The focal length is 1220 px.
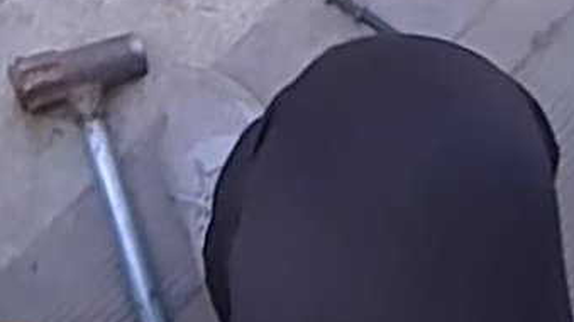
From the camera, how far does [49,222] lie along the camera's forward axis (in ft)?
2.934

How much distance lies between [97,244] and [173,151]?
0.088 m

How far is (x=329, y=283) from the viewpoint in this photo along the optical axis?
1.529 feet

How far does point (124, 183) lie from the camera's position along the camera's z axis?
35.27 inches

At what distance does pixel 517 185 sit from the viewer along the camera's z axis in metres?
0.453

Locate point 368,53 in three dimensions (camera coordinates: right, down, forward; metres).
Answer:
(0.032, -0.042, 0.481)

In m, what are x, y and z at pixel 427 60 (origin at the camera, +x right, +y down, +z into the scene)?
(0.054, -0.039, 0.467)

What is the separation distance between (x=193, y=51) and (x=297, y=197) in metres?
0.476

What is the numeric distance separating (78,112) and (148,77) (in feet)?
0.203

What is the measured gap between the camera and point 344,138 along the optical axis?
0.476m

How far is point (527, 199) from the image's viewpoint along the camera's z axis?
455 mm

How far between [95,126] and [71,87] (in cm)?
3.4

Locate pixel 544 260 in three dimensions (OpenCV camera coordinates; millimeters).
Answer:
(96, 37, 460)

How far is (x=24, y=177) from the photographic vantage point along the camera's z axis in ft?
2.953

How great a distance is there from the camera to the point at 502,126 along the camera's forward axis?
0.455 meters

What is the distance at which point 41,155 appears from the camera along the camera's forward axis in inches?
35.62

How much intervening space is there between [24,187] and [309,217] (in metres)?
0.468
